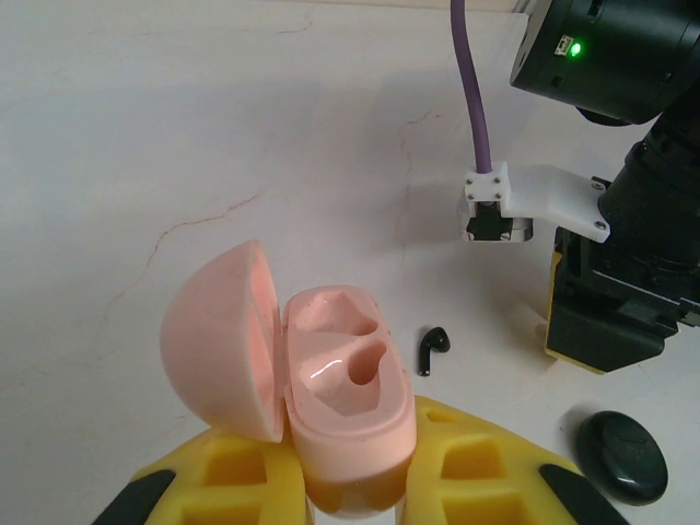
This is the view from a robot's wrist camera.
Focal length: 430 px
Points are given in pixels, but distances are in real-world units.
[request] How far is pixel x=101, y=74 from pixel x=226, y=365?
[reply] approximately 13.9 in
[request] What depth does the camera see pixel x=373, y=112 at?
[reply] approximately 16.0 in
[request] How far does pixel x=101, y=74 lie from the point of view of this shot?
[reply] approximately 12.9 in
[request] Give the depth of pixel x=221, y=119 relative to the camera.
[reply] approximately 13.2 in
